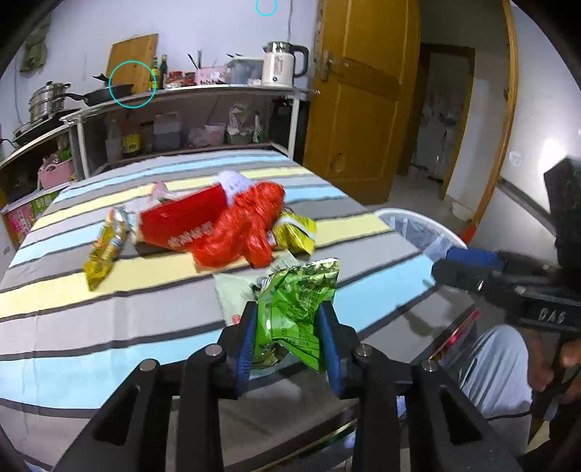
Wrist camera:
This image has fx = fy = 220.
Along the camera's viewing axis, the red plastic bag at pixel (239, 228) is 19 cm out.
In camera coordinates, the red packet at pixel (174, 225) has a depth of 18 cm.
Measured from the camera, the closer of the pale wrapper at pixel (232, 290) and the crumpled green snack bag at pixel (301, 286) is the crumpled green snack bag.
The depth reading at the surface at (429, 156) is 275 cm.
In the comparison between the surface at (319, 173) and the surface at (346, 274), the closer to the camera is the surface at (346, 274).
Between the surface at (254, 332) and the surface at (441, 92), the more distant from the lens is the surface at (441, 92).
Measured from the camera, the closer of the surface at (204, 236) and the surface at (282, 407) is the surface at (282, 407).
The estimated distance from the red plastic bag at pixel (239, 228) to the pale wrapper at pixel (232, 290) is 6 cm.
